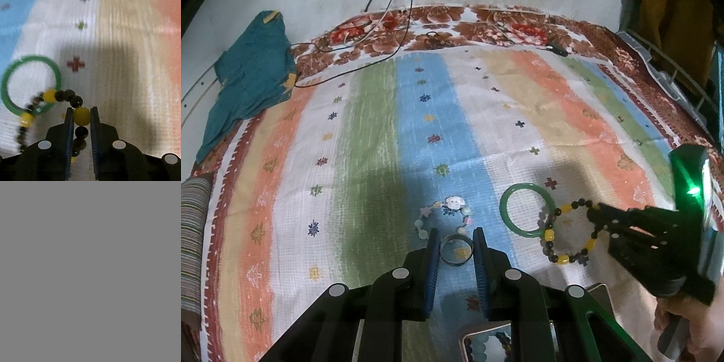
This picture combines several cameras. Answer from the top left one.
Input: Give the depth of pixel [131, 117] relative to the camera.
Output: 15.8 centimetres
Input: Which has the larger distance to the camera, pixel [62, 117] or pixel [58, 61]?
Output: pixel [58, 61]
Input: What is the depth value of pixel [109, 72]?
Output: 17.6 centimetres
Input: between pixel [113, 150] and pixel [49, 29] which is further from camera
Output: pixel [49, 29]
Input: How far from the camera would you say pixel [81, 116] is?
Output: 11.5 centimetres
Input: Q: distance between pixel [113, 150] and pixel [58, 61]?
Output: 13.1 centimetres
